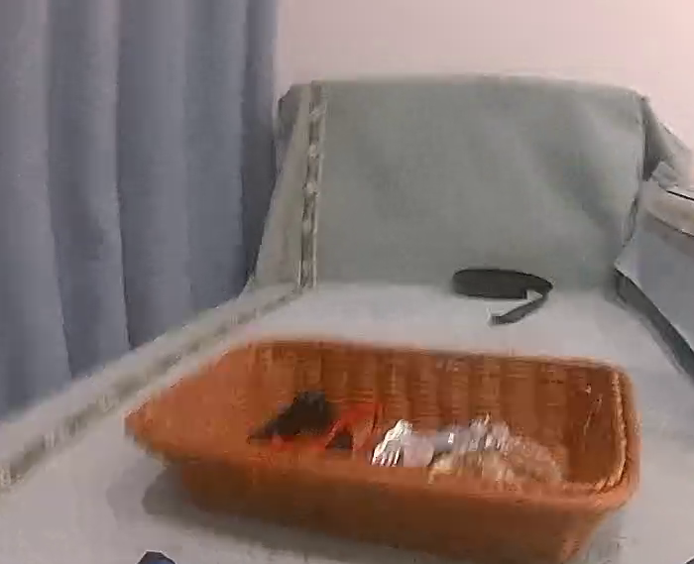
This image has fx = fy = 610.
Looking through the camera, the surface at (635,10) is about 48.8in away.
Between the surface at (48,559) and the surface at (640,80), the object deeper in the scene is the surface at (640,80).
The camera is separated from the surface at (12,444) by 19.2in.
